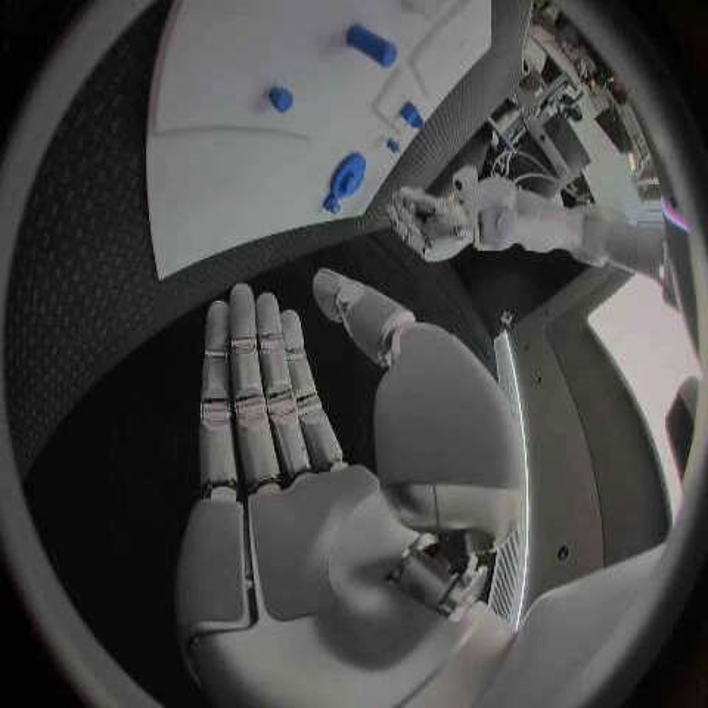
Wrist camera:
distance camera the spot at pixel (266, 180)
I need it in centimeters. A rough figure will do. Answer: approx. 16 cm
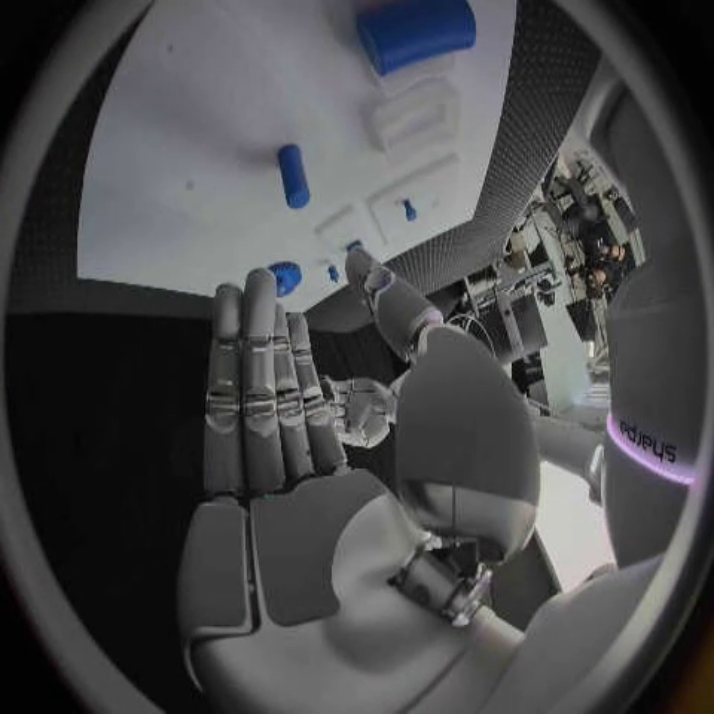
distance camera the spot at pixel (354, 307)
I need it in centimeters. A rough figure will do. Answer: approx. 56 cm
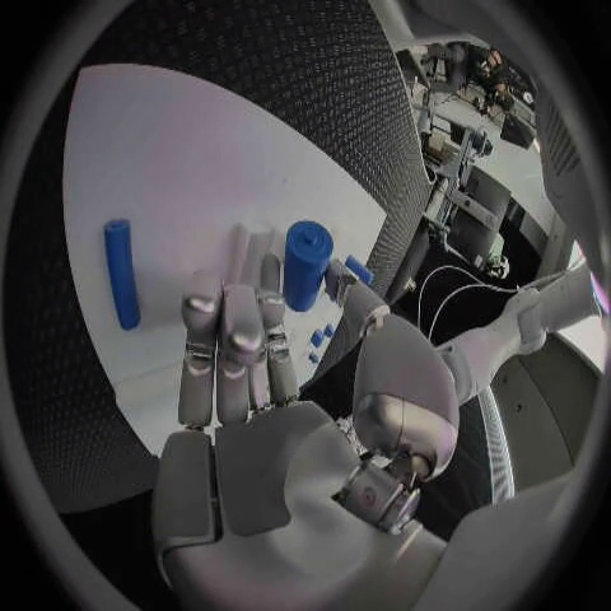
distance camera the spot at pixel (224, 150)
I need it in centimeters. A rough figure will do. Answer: approx. 8 cm
